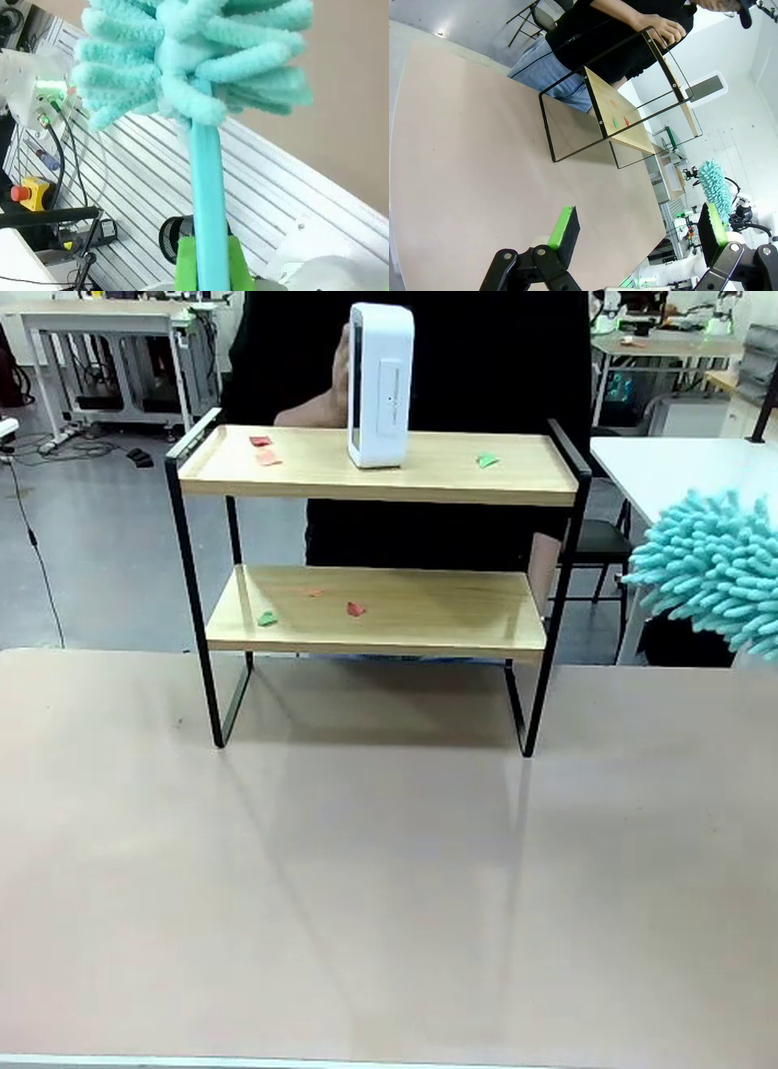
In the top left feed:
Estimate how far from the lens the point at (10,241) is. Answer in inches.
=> Depth: 35 inches.
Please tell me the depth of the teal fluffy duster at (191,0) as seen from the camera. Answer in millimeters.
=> Roughly 104 millimeters from the viewpoint.
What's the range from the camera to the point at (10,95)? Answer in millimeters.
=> Maybe 839 millimeters.
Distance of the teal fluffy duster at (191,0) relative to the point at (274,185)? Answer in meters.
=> About 0.54 meters apart.
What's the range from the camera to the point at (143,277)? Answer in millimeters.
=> Somewhere near 763 millimeters.
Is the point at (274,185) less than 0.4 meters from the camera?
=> no
